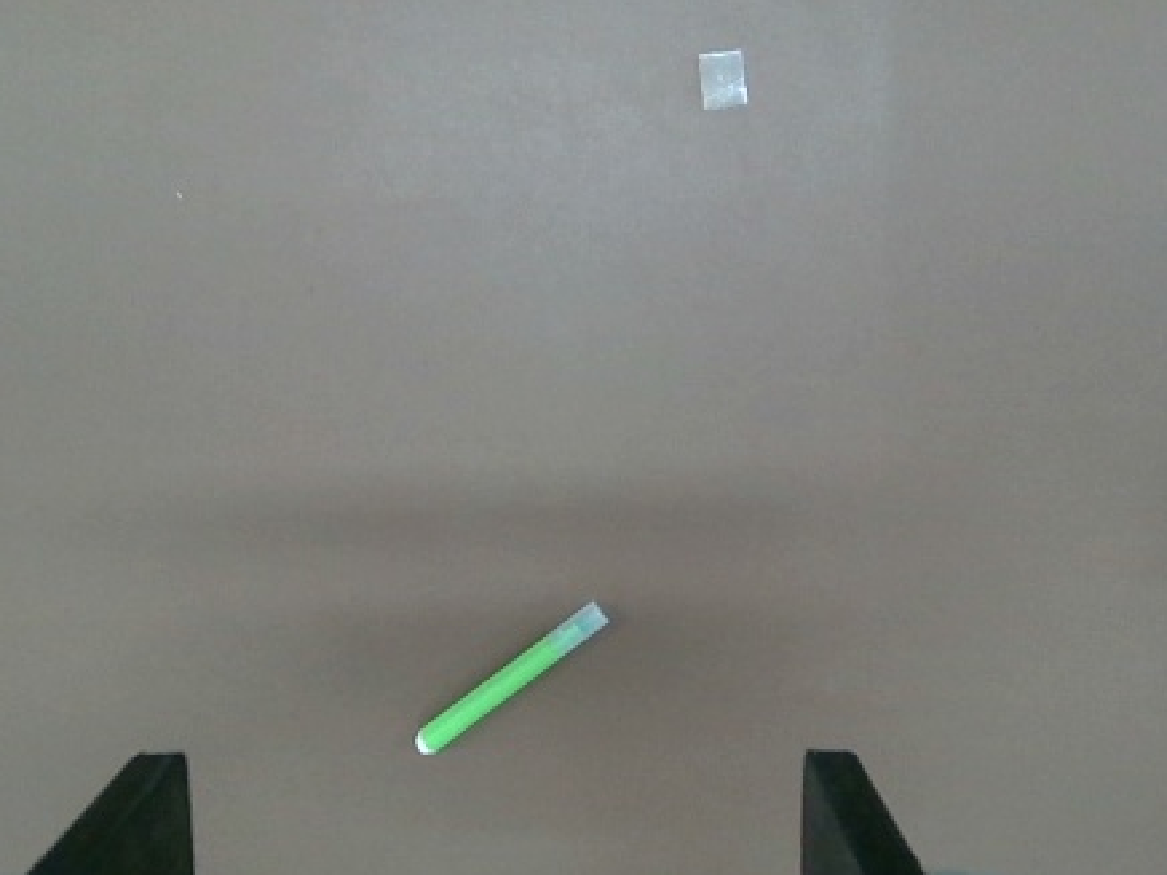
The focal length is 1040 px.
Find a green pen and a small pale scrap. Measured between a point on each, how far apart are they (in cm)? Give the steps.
Green pen: at (542, 656), depth ≈ 59.0 cm
Small pale scrap: at (721, 68), depth ≈ 56.2 cm
Offset across the image ≈ 34.1 cm
Depth offset = 59.0 - 56.2 = 2.8 cm
Distance = √(offset across the image² + depth offset²) = √(34.1² + 2.8²) = 34.2 cm
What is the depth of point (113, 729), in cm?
60.4
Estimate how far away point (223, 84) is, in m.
0.56
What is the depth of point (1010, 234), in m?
0.57
